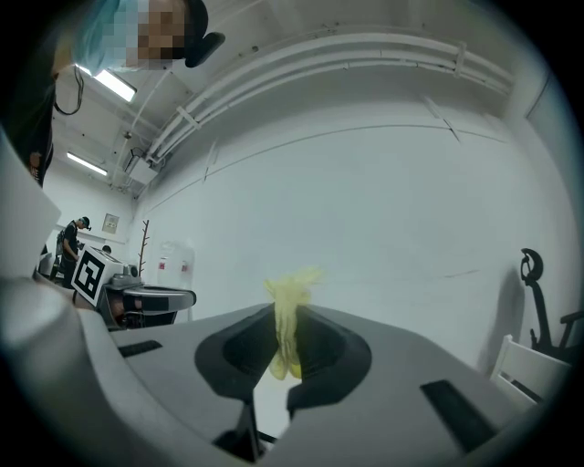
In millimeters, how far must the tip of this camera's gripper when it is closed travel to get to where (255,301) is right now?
812

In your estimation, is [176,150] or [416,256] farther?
[176,150]

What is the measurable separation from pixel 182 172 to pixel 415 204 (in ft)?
9.198

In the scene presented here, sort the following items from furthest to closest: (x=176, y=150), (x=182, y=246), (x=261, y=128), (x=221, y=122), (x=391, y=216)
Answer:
1. (x=176, y=150)
2. (x=221, y=122)
3. (x=261, y=128)
4. (x=182, y=246)
5. (x=391, y=216)

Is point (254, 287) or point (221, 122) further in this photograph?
point (221, 122)

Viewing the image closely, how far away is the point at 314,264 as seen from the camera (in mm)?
730

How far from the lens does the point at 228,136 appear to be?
152.1cm

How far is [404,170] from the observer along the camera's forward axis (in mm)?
661

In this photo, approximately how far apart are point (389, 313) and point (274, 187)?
103.5cm

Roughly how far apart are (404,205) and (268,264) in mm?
859

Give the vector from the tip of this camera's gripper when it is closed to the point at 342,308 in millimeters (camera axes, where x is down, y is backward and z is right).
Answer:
(324, -509, 268)

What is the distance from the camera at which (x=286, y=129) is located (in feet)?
3.693

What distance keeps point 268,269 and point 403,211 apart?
33.27 inches

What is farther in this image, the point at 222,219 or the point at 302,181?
the point at 222,219

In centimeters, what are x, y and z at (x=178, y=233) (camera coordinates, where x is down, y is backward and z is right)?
(-0.7, -134.3, -130.3)

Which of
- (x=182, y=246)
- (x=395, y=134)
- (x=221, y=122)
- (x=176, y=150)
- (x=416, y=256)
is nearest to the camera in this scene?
(x=416, y=256)

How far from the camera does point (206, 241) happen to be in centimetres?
110.0

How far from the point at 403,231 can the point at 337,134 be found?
0.848 meters

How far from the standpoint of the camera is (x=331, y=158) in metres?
0.864

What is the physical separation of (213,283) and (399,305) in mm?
1213

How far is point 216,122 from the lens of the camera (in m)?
1.855

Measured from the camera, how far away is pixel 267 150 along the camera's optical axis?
1.117 metres

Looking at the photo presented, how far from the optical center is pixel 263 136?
122.1cm

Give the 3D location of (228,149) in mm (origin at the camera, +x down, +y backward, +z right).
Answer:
(-1002, -1401, -733)

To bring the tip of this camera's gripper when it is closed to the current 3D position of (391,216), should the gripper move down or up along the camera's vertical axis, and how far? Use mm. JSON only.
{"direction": "up", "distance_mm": 144}

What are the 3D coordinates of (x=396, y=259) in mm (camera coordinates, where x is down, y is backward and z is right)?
(129, -581, 527)

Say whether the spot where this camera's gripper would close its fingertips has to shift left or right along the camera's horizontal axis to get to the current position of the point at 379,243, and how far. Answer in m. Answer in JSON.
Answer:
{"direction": "right", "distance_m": 0.460}
